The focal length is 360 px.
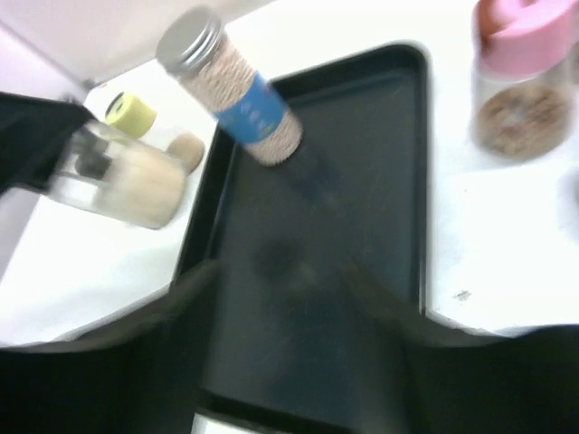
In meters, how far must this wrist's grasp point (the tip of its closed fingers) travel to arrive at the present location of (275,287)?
0.17

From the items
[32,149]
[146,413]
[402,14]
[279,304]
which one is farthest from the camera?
[402,14]

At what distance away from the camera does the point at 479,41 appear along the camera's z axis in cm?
19.8

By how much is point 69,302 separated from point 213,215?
25.6 cm

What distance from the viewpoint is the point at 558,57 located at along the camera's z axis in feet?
0.63

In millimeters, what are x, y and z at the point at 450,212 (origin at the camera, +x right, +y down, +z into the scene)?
(120, -5, 267)

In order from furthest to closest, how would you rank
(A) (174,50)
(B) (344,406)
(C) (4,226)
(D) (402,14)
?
(C) (4,226), (D) (402,14), (A) (174,50), (B) (344,406)

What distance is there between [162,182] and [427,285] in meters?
0.21

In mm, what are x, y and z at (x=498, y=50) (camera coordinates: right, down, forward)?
(113, -93, 191)

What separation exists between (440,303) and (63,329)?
1.499 feet

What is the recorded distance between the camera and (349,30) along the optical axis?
0.41 m

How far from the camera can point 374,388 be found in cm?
9.1

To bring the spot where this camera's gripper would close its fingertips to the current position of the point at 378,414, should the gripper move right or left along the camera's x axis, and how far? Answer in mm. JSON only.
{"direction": "right", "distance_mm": 27}

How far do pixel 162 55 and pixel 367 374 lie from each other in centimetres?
27.8

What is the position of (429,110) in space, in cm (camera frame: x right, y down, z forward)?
(12.2, -9.7, 31.3)

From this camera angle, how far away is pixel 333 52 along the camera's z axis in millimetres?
410

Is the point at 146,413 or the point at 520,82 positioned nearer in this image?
the point at 146,413

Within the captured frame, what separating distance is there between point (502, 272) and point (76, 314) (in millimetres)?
480

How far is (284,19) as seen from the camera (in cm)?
49.1

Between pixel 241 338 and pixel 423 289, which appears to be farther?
pixel 241 338

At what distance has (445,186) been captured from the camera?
27.7 centimetres

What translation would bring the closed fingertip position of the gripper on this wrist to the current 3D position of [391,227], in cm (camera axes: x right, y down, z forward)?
(8.5, -1.3, 13.6)

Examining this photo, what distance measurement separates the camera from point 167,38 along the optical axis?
286mm

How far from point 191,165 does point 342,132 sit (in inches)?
7.85

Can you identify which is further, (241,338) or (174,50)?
(241,338)

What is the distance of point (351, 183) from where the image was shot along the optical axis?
1.058ft

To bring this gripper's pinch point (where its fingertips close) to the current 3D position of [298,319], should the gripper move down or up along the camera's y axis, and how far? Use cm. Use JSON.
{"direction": "down", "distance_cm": 6.3}
